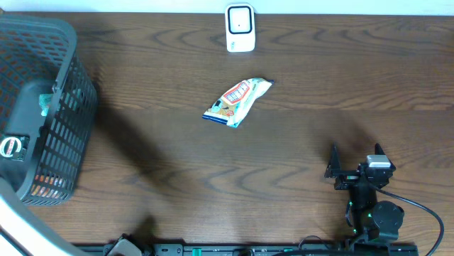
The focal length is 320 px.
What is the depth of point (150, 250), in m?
0.73
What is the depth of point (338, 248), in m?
0.71
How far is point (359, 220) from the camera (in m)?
0.67
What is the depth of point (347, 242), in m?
0.68
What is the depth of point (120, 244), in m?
0.65
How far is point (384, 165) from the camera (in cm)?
71.2
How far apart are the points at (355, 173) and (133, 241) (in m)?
0.50
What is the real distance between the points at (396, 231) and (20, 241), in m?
0.59
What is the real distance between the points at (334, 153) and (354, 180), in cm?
7.6
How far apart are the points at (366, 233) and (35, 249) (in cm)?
57.1
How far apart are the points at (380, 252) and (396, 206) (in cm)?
10.5
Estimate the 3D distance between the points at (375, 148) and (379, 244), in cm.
21.9
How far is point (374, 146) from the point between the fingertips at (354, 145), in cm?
4.7
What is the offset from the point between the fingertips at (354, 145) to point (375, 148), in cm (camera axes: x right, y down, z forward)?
4.7, 0.6, -0.6
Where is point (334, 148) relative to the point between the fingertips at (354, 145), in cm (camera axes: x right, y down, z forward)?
-5.2, 0.7, -1.6
